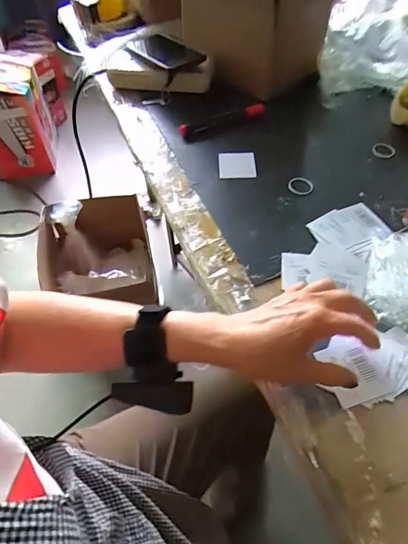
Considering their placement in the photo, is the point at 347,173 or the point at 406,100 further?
the point at 406,100

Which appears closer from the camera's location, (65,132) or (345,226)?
(345,226)

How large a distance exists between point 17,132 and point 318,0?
1400 mm

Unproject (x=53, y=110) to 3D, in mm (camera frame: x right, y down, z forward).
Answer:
(-824, -883, 2083)

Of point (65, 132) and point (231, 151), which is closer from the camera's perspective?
point (231, 151)

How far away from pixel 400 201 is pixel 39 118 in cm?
154.4

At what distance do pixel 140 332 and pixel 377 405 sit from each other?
0.220 m

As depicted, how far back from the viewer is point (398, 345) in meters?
0.372

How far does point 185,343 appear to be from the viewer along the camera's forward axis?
1.010ft

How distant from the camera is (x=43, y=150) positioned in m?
1.682

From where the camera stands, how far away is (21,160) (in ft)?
5.622

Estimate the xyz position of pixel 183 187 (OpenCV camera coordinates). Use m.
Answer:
(-0.029, -0.117, 0.528)

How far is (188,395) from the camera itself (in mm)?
341

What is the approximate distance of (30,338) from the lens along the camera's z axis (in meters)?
0.315

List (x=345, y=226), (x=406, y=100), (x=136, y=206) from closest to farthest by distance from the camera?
(x=345, y=226)
(x=406, y=100)
(x=136, y=206)

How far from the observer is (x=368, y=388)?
1.142 ft

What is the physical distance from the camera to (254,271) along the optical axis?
43.4 cm

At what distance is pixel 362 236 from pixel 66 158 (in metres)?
1.788

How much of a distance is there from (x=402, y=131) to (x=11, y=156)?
162.4 cm

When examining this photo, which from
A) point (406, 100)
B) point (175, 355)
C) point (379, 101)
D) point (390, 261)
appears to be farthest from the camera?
point (379, 101)

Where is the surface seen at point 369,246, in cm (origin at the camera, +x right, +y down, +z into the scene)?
(19.2, -3.0, 43.9)

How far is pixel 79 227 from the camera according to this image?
3.346 ft

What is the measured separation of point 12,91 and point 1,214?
0.492 metres
